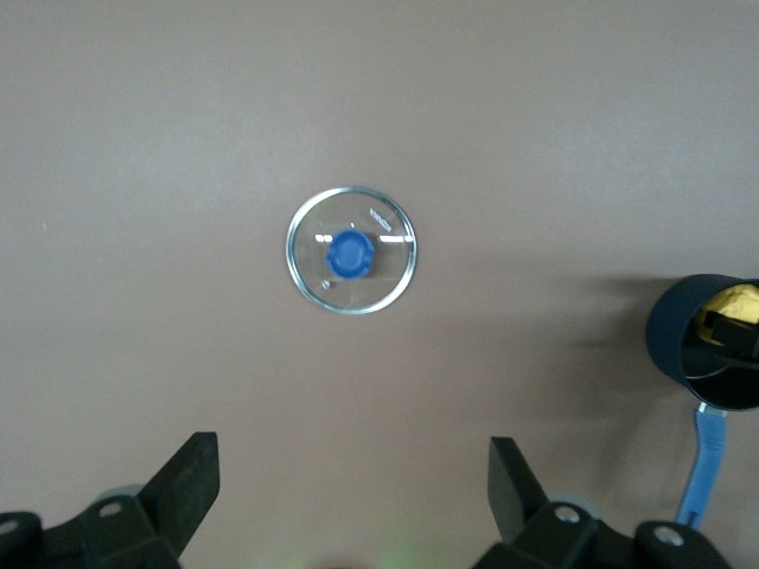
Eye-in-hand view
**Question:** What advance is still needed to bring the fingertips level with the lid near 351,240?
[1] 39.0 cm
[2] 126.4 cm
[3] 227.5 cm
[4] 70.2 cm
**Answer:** 1

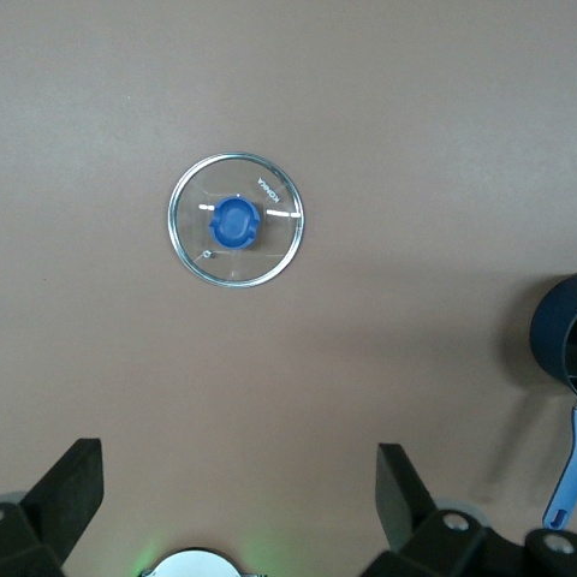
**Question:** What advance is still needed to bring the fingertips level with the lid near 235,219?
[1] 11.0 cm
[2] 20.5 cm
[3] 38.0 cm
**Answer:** 3

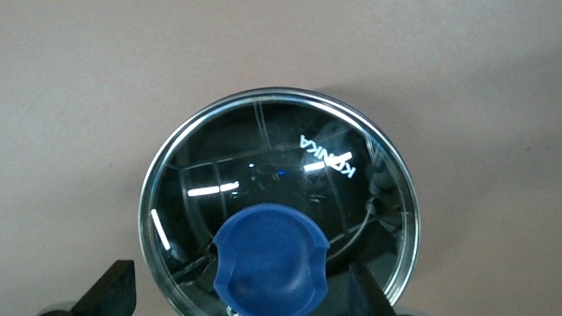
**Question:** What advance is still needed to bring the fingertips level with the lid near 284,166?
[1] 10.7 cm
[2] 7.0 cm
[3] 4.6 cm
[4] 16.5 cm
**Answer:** 2

